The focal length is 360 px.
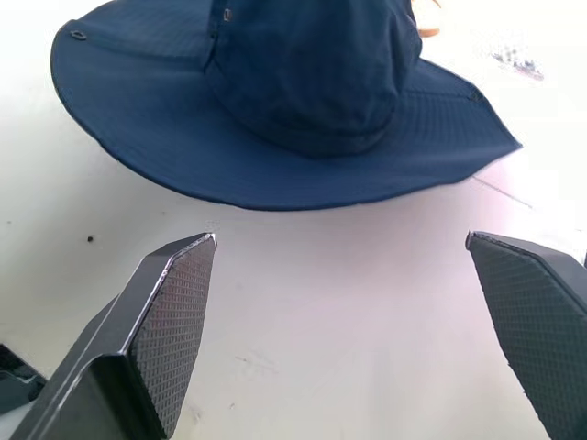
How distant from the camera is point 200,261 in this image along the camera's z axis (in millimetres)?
89

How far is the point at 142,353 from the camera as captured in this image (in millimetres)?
59

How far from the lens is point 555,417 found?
67 millimetres

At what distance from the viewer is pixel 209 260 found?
9.7cm

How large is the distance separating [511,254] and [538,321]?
16mm

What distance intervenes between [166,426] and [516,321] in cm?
7.6

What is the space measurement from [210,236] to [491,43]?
21.80 inches

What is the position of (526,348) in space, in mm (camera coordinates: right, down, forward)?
(50, 27, 76)

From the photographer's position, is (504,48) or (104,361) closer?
(104,361)

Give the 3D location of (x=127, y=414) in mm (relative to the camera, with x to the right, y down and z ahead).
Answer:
(-27, 33, 61)

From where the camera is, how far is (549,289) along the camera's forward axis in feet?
0.23

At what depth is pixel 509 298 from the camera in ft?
0.27

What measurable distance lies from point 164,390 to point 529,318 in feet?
0.24

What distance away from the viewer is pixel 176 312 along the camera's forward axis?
2.86 inches

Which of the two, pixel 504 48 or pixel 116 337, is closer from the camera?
pixel 116 337

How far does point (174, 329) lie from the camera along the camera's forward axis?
0.234 feet

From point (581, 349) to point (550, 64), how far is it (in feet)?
1.88

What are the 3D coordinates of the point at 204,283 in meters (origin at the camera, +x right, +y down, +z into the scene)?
(-0.022, 0.016, 0.092)

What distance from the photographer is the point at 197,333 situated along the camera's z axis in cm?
8.6
